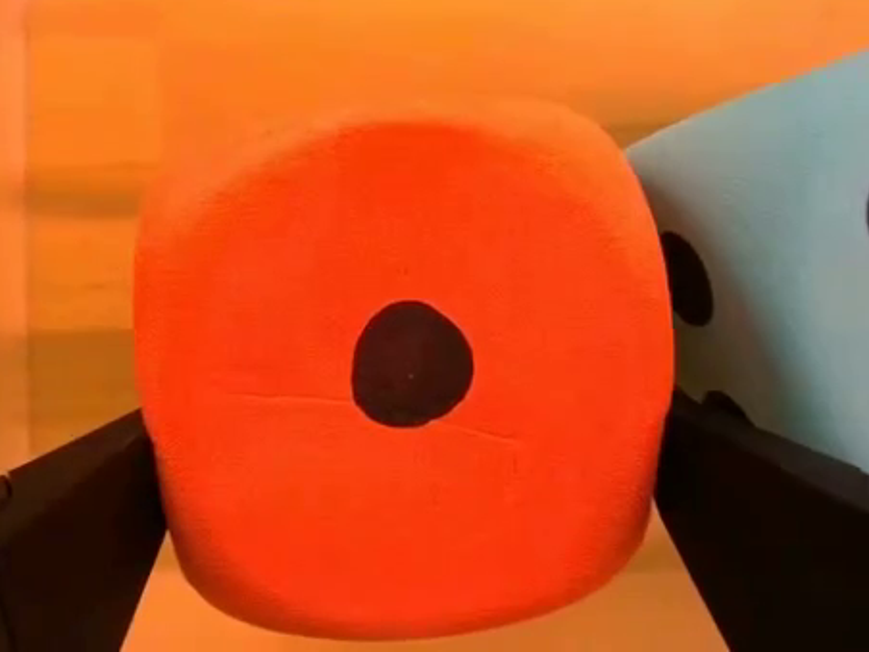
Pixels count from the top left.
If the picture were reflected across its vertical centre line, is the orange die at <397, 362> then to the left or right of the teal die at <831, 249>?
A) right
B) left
A
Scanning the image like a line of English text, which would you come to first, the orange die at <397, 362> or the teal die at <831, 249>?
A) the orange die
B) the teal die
A
